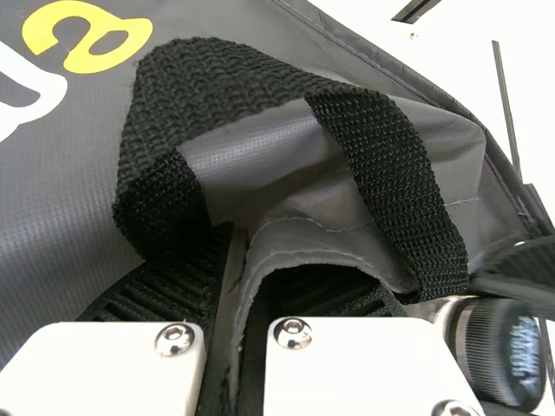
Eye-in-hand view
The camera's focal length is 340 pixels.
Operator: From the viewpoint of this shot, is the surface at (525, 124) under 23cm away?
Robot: Nope.
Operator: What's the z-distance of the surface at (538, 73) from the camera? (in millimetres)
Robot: Approximately 545mm.
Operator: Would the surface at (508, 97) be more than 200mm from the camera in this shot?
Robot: Yep.
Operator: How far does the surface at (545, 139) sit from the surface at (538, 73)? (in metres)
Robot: Approximately 0.11m.
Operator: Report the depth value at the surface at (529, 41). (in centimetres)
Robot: Approximately 55cm.
